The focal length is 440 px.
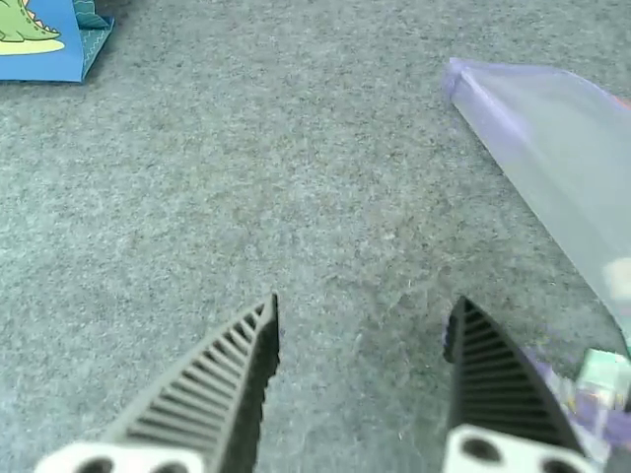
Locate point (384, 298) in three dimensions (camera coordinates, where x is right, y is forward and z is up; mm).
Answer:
(42, 261, -36)

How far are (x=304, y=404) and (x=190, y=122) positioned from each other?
22.2 centimetres

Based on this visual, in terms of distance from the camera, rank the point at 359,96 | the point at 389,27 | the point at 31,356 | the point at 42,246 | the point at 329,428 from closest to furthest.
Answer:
the point at 329,428 → the point at 31,356 → the point at 42,246 → the point at 359,96 → the point at 389,27

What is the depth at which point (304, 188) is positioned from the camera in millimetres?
302

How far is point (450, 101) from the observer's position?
12.93 inches

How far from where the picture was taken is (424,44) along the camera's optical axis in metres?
0.358

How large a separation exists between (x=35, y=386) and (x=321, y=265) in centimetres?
17.9

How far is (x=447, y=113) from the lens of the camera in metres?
0.323

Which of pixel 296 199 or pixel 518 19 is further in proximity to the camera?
pixel 518 19

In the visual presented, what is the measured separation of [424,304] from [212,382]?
0.604ft

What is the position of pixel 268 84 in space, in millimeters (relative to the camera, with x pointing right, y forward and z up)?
(-35, 352, 120)

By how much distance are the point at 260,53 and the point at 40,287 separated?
0.788 feet

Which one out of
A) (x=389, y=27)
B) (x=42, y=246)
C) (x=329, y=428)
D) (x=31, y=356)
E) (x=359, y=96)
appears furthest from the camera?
(x=389, y=27)

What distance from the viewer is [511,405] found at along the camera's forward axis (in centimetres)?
8.7

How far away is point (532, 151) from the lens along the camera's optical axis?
0.988ft

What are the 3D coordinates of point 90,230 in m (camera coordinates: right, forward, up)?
(-0.151, 0.303, 0.005)

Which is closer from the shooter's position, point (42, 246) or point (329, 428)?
point (329, 428)

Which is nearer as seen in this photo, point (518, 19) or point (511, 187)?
point (511, 187)

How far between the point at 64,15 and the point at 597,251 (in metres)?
0.410

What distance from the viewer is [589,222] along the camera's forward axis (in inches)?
10.76

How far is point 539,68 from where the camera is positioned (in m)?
0.336

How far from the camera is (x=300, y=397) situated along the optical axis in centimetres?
24.0

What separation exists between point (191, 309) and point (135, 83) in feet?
0.683
